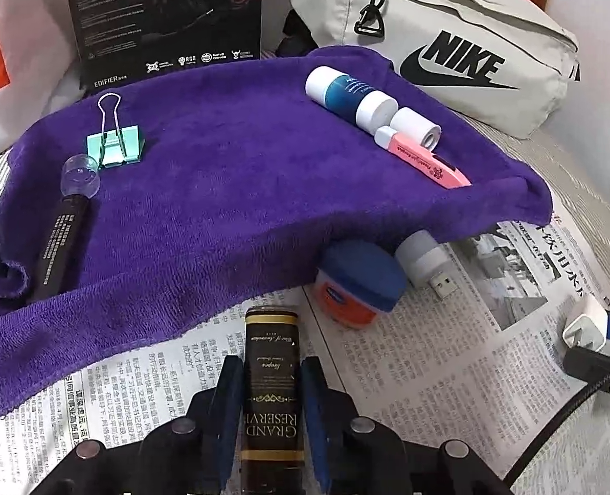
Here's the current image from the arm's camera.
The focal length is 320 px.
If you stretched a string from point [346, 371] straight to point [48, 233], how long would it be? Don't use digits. Seven inches.
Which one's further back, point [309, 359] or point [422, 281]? Point [422, 281].
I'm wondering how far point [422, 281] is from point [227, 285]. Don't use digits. Four inches.
